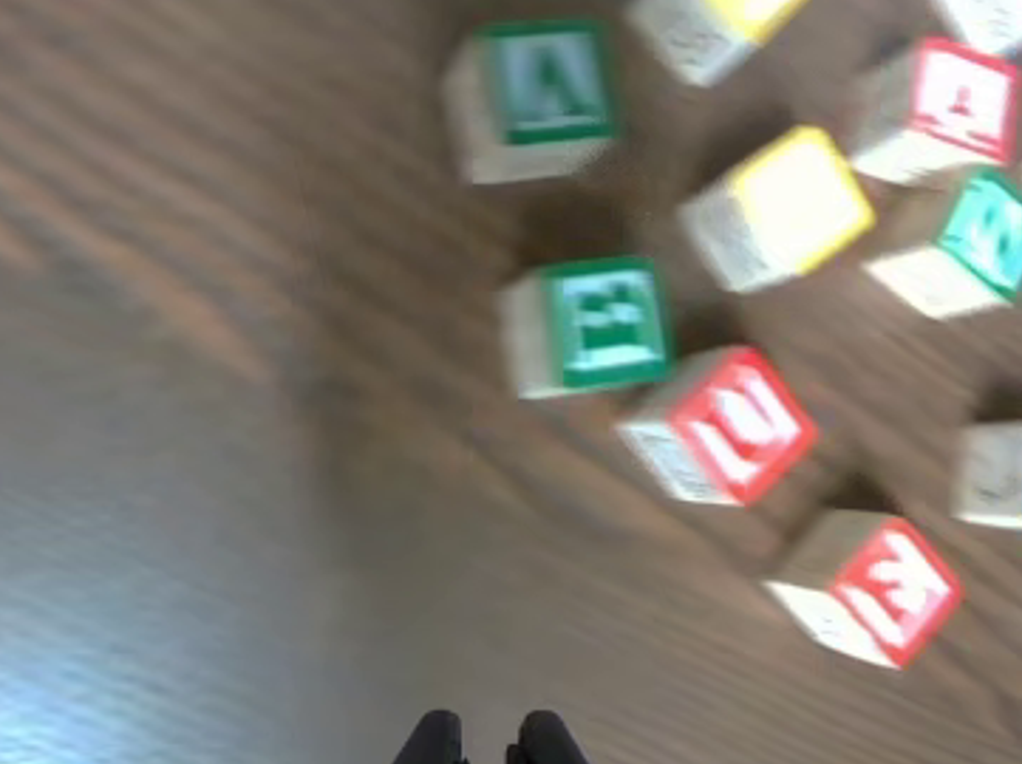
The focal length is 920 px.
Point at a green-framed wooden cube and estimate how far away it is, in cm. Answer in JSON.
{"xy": [533, 94], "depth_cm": 22.1}
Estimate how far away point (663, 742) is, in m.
0.258
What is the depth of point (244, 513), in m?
0.230
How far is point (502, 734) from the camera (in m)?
0.246
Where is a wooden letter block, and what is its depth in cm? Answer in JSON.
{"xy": [720, 434], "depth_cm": 23.1}
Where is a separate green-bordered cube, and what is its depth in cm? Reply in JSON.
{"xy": [581, 312], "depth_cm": 22.3}
